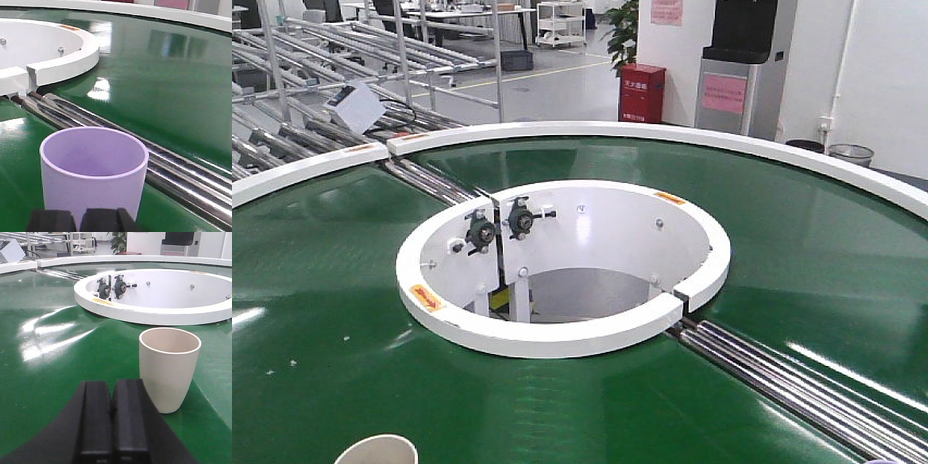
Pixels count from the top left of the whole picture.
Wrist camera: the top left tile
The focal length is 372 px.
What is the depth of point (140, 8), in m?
1.416
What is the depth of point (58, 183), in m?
0.241
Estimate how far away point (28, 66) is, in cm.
66.5
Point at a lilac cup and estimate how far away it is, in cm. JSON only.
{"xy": [93, 171], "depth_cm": 31.0}
